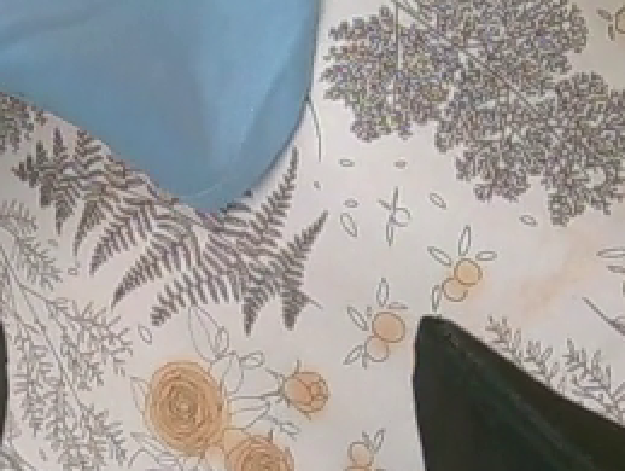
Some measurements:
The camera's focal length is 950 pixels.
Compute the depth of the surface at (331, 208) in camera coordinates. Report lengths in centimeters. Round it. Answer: The surface at (331, 208) sits about 37 centimeters away.
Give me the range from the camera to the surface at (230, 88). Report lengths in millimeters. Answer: About 359 millimeters.
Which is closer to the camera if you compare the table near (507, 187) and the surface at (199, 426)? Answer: It's the table near (507, 187).
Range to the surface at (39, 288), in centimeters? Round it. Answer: The depth is 43 centimeters.
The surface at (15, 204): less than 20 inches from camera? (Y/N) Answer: Y
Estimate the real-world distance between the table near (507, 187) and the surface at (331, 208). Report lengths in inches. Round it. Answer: Just about 3 inches.
